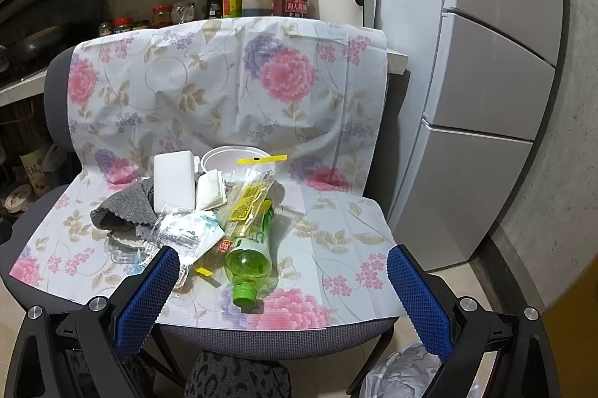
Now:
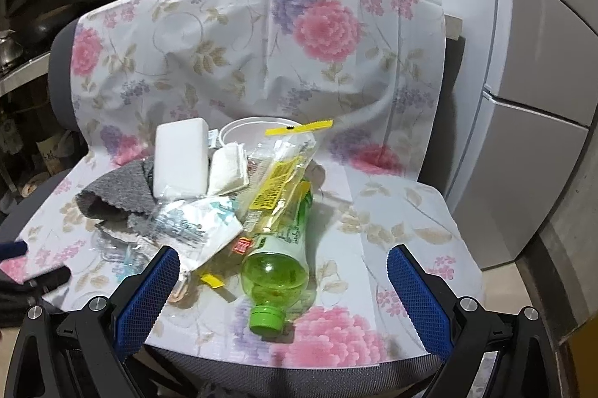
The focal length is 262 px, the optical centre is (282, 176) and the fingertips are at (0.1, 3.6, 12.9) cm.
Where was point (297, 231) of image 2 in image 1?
[263, 235]
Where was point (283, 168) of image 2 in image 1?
[252, 191]
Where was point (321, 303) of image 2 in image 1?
[282, 287]
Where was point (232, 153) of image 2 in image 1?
[213, 178]
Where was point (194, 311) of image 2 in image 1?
[191, 295]
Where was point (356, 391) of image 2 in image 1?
[310, 349]
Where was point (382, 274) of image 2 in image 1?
[326, 267]
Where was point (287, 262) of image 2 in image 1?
[256, 256]
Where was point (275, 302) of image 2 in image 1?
[249, 285]
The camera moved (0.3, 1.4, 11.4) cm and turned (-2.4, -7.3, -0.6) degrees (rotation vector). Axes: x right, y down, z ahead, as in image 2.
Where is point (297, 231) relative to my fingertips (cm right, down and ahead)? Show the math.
Match in image 1: (263, 235)
Lens distortion: small
Corrected for the turn = (263, 235) rotated by (2.4, 7.3, 0.6) degrees = (296, 223)
Disparity in y = 223 - 231 = -8 px, too small to triangulate
Depth ≈ 26.4 cm
Right of the camera = (x - centre x) * depth / focal length = (297 - 282) * 26.4 / 262 = 1.5 cm
Down from the camera = (y - centre y) * depth / focal length = (231 - 176) * 26.4 / 262 = 5.5 cm
Offset = (right, down, depth) - fingertips = (1.5, 5.5, 26.4) - (0.1, 3.6, 12.9) = (1.4, 1.9, 13.5) cm
Is that point where the fingertips would close? no
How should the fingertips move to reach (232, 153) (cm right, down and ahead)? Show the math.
Match in image 1: (213, 178)
Lens distortion: too large to triangulate
Depth ≈ 32.1 cm
Right of the camera = (x - centre x) * depth / focal length = (232 - 282) * 32.1 / 262 = -6.1 cm
Down from the camera = (y - centre y) * depth / focal length = (153 - 176) * 32.1 / 262 = -2.8 cm
Offset = (right, down, depth) - fingertips = (-6.1, -2.8, 32.1) - (0.1, 3.6, 12.9) = (-6.2, -6.4, 19.2) cm
Is that point where the fingertips would close? no
